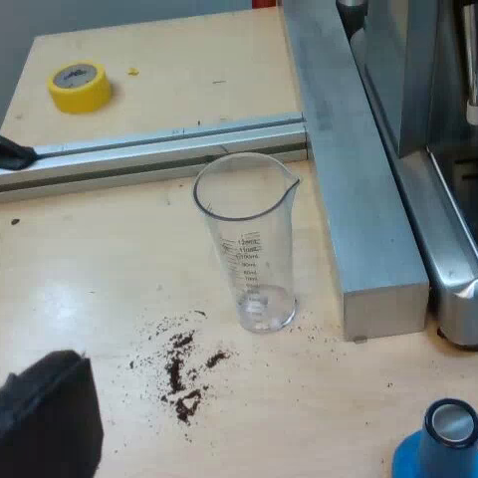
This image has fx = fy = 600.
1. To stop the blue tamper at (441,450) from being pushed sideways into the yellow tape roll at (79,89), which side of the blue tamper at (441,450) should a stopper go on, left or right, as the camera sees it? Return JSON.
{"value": "left"}
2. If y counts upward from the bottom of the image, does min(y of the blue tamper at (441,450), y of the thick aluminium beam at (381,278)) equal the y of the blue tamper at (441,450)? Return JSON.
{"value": "yes"}
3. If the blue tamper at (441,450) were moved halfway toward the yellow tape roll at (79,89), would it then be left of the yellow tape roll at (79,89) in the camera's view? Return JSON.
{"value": "no"}
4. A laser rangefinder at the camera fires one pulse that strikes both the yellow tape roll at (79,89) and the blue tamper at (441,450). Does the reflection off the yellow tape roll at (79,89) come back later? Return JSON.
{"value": "yes"}
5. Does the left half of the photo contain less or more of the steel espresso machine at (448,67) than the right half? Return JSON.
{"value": "less"}
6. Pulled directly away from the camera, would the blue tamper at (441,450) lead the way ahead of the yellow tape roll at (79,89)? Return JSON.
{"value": "no"}
